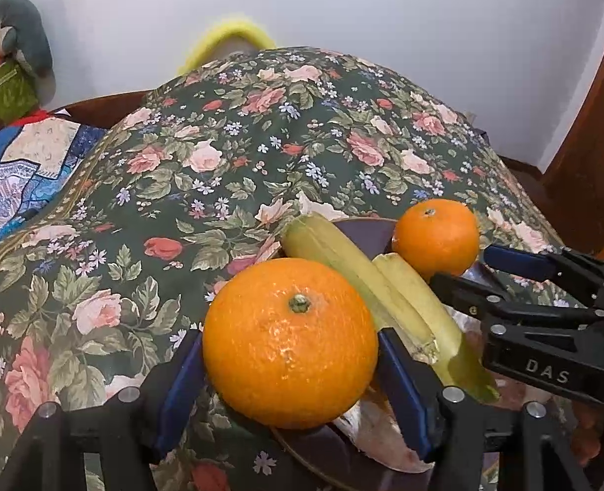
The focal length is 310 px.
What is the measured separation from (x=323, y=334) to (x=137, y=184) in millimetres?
267

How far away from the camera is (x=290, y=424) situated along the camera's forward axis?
0.091 meters

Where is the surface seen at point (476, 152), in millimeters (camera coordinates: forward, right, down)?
(410, 276, -149)

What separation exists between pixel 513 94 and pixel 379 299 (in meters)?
1.913

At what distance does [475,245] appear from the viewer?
0.590 feet

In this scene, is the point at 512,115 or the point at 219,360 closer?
the point at 219,360

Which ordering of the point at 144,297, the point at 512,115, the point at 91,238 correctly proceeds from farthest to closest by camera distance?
the point at 512,115, the point at 91,238, the point at 144,297

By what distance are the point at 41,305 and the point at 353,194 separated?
260mm

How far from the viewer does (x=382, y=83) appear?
0.443 m

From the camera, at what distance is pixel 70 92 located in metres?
0.998

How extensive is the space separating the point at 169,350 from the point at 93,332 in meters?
0.044

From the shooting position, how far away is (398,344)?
0.100 m

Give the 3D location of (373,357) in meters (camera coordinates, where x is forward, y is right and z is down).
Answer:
(0.099, 0.025, 0.039)

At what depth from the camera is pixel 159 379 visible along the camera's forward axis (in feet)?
0.253

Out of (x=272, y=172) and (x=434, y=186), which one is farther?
(x=434, y=186)

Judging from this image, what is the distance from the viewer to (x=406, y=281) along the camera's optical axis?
16.5 cm

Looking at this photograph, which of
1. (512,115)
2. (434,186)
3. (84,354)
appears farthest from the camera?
(512,115)

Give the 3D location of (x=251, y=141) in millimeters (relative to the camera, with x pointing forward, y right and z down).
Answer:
(314, -54, -112)

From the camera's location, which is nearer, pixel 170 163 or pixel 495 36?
pixel 170 163

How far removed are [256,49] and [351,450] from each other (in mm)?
1324

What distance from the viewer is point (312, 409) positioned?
8.7 cm

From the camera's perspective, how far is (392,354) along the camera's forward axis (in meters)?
0.094

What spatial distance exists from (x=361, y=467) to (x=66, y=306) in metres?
0.181
